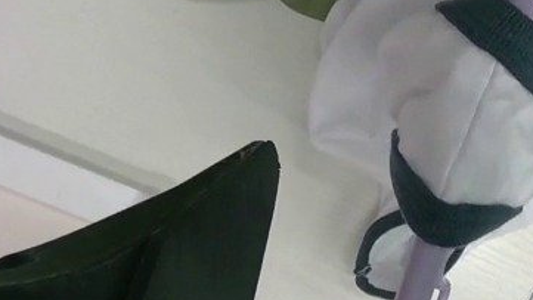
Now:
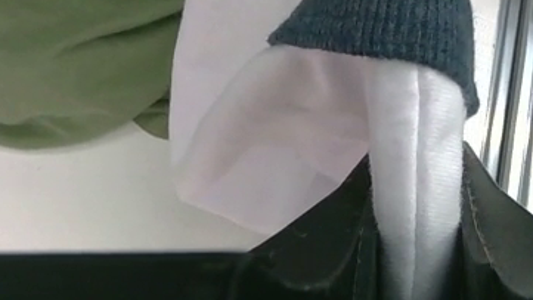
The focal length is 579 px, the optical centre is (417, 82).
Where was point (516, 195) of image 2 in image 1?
out of view
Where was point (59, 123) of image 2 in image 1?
out of view
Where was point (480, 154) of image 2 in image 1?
out of view
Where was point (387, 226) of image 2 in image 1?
moved
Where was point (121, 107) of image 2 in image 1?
out of view
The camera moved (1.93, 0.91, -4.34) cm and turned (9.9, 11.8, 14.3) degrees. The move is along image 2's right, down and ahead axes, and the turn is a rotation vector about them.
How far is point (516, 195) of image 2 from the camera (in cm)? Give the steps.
Same point in image 1: out of view, so can't triangulate
Estimated depth ≈ 47.7 cm
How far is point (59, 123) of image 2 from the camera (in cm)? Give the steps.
Same point in image 1: out of view, so can't triangulate
Estimated depth ≈ 38.6 cm
